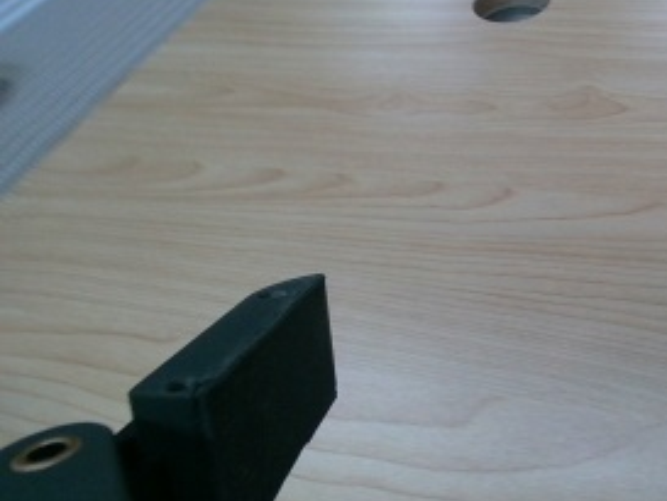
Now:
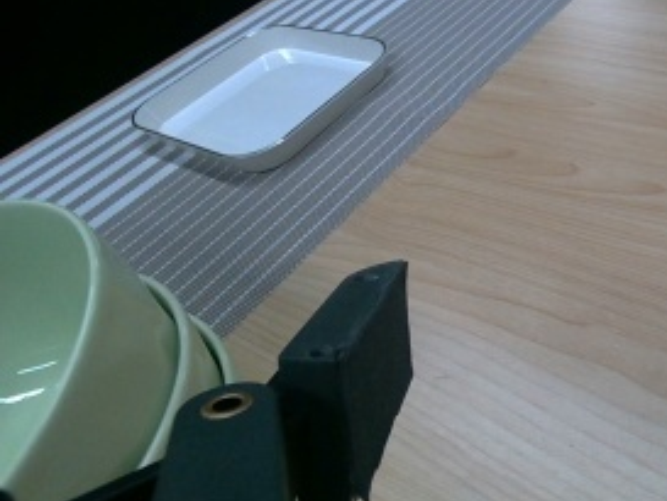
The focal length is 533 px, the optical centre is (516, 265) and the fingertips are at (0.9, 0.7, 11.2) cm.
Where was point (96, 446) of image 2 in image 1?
out of view
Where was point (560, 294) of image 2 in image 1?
[155, 312]
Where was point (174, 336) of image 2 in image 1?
out of view
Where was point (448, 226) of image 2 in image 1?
[46, 259]
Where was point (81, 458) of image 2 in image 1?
out of view
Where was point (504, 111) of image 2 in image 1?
[135, 114]
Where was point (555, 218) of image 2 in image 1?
[167, 227]
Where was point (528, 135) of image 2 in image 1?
[156, 138]
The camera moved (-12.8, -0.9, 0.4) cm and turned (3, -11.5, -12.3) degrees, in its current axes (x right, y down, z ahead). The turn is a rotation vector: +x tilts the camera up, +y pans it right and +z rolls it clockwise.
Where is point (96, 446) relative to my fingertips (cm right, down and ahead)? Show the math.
Match in image 1: out of view, so can't triangulate
Depth ≈ 10.5 cm
Right of the camera = (x - centre x) * depth / focal length = (96 - 516) * 10.5 / 533 = -8.3 cm
Down from the camera = (y - centre y) * depth / focal length = (446 - 265) * 10.5 / 533 = 3.6 cm
From the fingertips = (right, down, depth) - fingertips = (-8.3, 3.6, 10.5) - (0.9, 0.7, 11.2) = (-9.2, 2.9, -0.7) cm
Between the fingers? no
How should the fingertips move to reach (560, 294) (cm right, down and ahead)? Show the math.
Match in image 1: (155, 312)
Lens distortion: small
With the camera's turn undone = (155, 312) rotated by (-3, 11.5, 12.3) degrees = (289, 274)
Parallax in x = 289 - 560 = -271 px
Pixels from centre = 289 - 516 = -227 px
Depth = (focal length * move right - pixels from centre * move ahead) / parallax = (533 * (-12.8) - (-227) * 0.4) / (-271) = (-6822.4 - (-90.8)) / (-271) = -6731.6 / (-271) = 24.8 cm
Right of the camera = (x - centre x) * depth / focal length = (560 - 516) * 24.8 / 533 = 2.0 cm
Down from the camera = (y - centre y) * depth / focal length = (294 - 265) * 24.8 / 533 = 1.3 cm
From the fingertips = (right, down, depth) - fingertips = (2.0, 1.3, 24.8) - (0.9, 0.7, 11.2) = (1.1, 0.6, 13.6) cm
Between the fingers? no
